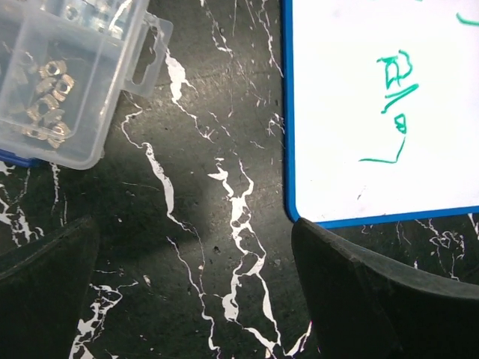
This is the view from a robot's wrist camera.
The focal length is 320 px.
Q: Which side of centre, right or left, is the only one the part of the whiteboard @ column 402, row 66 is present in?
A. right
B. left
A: A. right
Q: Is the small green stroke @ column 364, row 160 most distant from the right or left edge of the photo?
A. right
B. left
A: B. left
